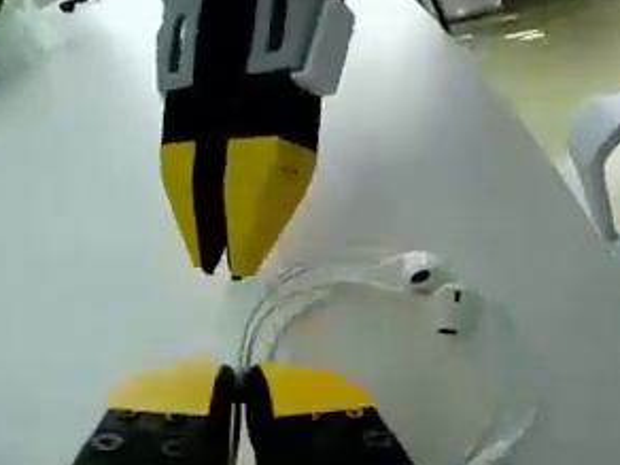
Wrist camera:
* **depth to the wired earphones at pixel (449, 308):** 5.8 inches.
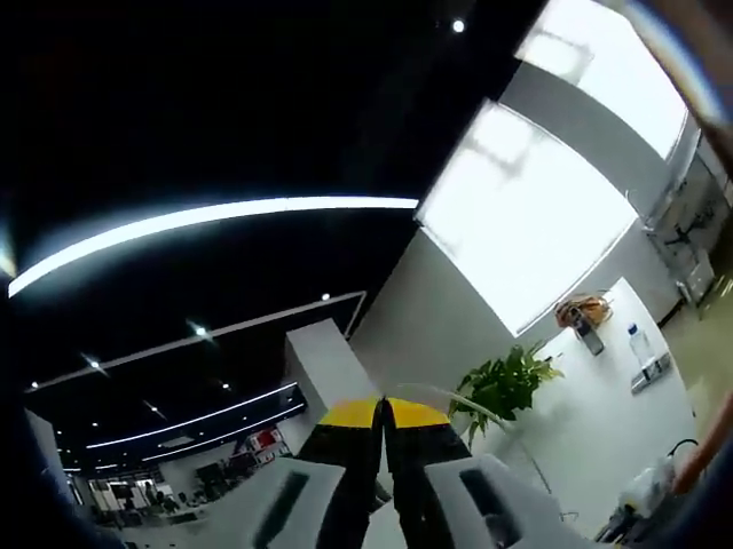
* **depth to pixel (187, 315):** 79.6 inches.
